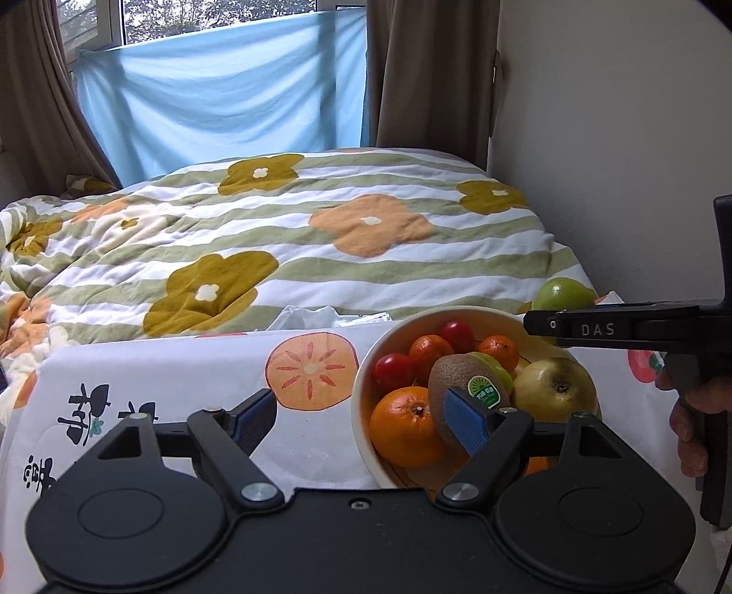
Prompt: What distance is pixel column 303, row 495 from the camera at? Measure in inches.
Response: ~2.5 in

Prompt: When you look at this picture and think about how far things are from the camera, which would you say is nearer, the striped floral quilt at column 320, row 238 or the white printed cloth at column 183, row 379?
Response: the white printed cloth

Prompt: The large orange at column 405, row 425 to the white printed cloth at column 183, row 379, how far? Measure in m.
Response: ~0.203 m

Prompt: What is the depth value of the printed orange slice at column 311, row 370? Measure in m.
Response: ~0.289 m

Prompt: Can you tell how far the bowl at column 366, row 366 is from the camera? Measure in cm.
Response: ~25.1 cm

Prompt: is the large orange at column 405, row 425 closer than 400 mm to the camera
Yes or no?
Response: yes

